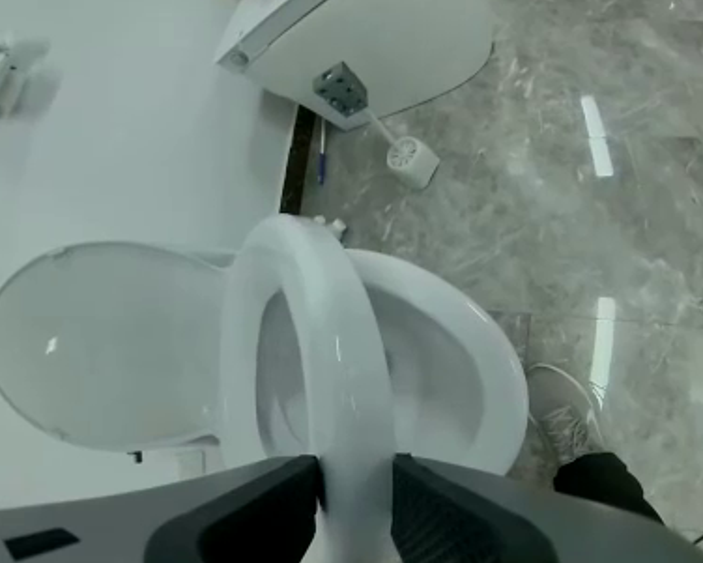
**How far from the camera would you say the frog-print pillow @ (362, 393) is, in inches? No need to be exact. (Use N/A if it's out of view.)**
N/A

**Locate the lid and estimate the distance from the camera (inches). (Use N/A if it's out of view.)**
(101, 345), 14 inches

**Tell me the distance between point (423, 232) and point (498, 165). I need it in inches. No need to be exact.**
10

